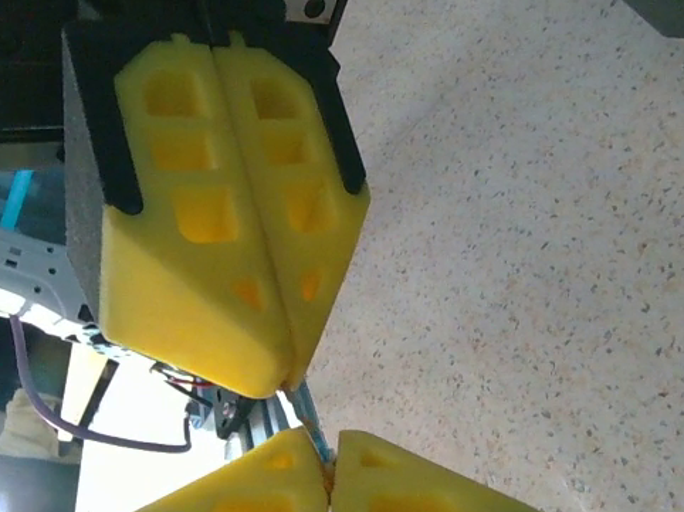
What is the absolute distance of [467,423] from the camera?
0.269m

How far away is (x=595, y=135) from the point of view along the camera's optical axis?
0.848 ft

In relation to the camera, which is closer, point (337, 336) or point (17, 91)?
point (17, 91)

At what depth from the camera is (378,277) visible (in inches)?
14.62

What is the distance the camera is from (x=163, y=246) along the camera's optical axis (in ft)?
0.283

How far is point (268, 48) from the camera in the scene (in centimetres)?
11.1

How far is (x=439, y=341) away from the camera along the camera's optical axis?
0.996 ft

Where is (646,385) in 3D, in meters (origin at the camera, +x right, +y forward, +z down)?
(0.111, 0.205, 0.047)

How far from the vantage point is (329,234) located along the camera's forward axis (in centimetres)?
10.2

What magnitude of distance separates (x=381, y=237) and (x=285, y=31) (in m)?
0.273

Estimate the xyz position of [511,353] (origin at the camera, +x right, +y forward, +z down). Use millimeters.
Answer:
(79, 261, 46)

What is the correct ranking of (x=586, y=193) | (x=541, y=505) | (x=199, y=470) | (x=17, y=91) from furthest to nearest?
(x=199, y=470) → (x=586, y=193) → (x=541, y=505) → (x=17, y=91)

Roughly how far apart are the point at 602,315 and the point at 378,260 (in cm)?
17.2

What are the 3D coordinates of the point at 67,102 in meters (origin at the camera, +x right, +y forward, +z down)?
(-0.049, 0.098, -0.028)

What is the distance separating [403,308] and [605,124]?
0.486 ft

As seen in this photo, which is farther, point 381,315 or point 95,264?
point 381,315

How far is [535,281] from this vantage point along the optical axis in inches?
10.31

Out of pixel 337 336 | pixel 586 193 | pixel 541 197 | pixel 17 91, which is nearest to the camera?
pixel 17 91

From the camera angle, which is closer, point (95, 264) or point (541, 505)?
point (95, 264)

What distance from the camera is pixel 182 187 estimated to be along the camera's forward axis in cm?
9.1

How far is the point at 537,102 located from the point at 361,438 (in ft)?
0.845

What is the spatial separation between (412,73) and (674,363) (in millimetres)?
287

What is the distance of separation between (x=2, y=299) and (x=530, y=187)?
38.4 centimetres
